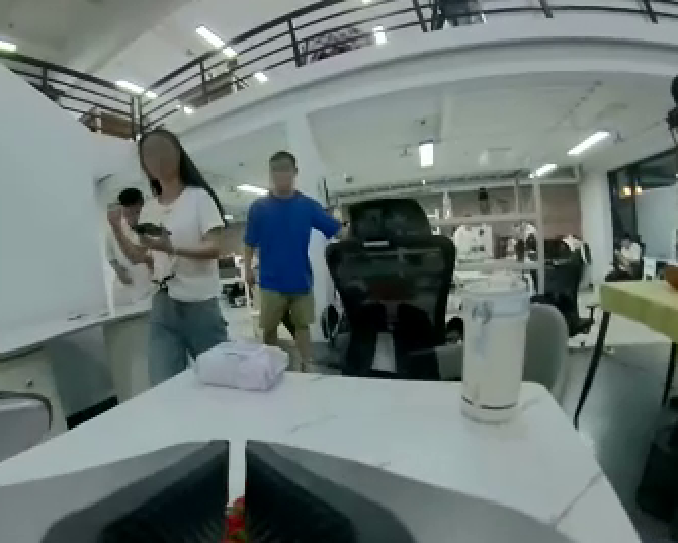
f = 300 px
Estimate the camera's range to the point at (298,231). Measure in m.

2.176 m

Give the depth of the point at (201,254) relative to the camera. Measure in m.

1.113 m

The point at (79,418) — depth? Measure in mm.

1347 mm

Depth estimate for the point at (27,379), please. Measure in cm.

75.1 cm

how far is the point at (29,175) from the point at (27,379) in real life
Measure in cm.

128.7 cm

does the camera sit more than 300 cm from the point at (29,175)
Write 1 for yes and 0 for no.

0

